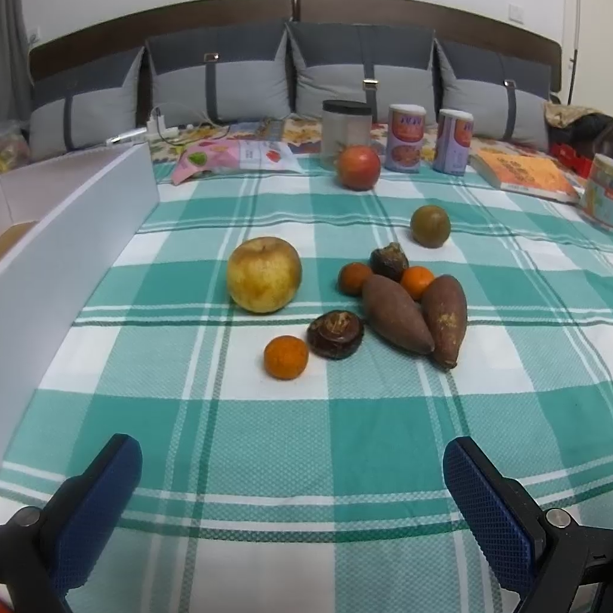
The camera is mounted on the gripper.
[request] Would light from a torch held at the red fruit near (359,165) have to travel left or right across the picture to reach the yellow apple?
1. right
2. left
[reply] 2
[request] Sweeping the yellow apple closer to the brown-green round fruit near (429,222): fingers go on which side of the yellow apple, right or left, in the camera view?
1. left
2. right
[reply] 1
[request] For a grab at the centre of this view, which way would the grab be too far relative to the brown-green round fruit near (429,222), left or right?
1. right
2. left
[reply] 2
